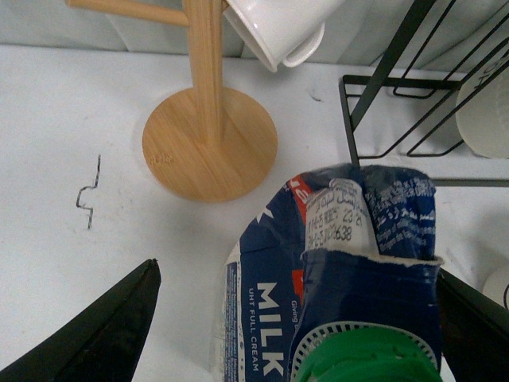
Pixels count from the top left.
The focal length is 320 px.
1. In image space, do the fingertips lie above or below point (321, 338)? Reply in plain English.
The fingertips appear above point (321, 338) in the camera image.
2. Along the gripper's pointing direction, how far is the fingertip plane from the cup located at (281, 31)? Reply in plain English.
Looks like 13.2 centimeters.
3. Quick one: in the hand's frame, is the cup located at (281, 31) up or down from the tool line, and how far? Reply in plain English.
It's 6.0 centimeters up in the gripper's frame.
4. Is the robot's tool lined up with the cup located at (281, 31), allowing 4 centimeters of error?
No
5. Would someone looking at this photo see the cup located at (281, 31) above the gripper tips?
Yes.
